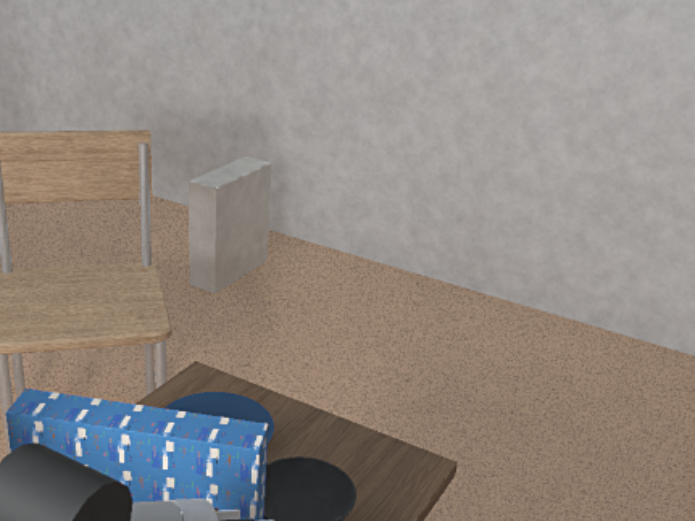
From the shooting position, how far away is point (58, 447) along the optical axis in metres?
1.03

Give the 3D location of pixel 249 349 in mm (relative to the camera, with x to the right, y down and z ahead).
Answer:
(-342, 309, 2948)

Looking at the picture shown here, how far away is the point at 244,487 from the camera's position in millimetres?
1016

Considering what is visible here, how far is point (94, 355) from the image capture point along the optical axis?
2825 millimetres

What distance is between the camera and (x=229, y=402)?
1.41 meters

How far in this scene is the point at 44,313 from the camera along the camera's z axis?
7.017 ft

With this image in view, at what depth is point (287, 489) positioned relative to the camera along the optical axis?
124.0cm

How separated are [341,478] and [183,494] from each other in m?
0.28

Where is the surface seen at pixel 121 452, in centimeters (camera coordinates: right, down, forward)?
(-27.3, 23.2, 101.7)

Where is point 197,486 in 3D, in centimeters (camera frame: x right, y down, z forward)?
(-18.2, 27.5, 102.4)

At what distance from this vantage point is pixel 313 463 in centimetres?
125.6

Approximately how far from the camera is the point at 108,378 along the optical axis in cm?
271.1

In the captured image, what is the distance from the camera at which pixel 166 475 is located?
3.356 ft
